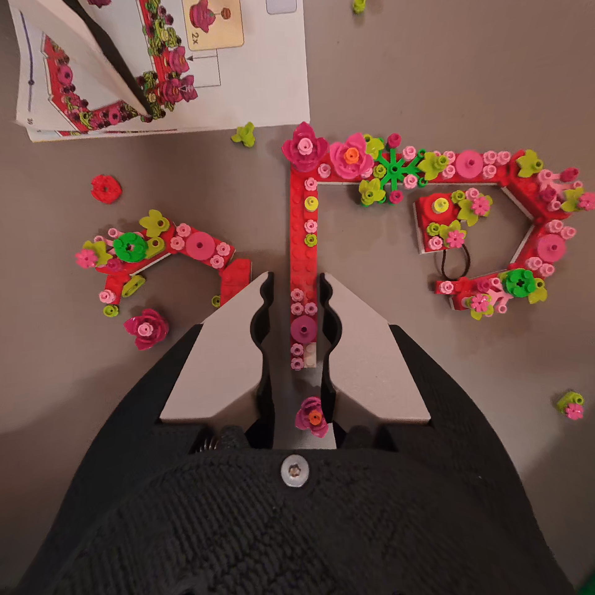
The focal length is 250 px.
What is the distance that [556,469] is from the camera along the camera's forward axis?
15.9cm

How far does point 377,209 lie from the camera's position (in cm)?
15.6

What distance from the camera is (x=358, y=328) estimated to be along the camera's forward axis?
9.3 cm

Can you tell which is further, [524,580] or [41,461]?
[41,461]

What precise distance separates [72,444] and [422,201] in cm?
25.9

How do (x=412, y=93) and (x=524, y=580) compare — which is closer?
(x=524, y=580)

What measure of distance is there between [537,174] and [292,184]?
0.141 meters

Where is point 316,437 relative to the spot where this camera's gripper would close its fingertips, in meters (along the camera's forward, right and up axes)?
(0.004, 0.012, -0.102)

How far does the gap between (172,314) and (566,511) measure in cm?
28.0

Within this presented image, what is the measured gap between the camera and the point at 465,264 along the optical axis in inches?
6.18

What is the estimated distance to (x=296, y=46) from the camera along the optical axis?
0.494 feet

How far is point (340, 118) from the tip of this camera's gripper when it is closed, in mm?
101

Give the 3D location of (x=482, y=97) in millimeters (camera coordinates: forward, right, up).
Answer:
(155, 115, 124)

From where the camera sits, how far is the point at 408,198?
0.511ft

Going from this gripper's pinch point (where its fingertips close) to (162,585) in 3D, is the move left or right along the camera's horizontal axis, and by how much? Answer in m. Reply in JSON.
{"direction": "left", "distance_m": 0.020}

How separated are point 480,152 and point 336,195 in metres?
0.094

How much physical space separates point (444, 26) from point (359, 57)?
0.056m

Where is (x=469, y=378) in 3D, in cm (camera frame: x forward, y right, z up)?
(15.8, 10.9, -5.1)

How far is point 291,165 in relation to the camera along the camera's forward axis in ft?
0.478

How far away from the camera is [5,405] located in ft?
0.506

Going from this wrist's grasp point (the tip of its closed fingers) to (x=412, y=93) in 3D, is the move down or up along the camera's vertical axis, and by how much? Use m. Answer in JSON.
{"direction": "up", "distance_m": 0.113}

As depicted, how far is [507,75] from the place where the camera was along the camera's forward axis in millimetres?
155

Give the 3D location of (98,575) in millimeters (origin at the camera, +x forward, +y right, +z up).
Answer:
(38, -31, -43)

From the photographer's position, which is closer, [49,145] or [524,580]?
[524,580]

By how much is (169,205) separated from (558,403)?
27.4 centimetres
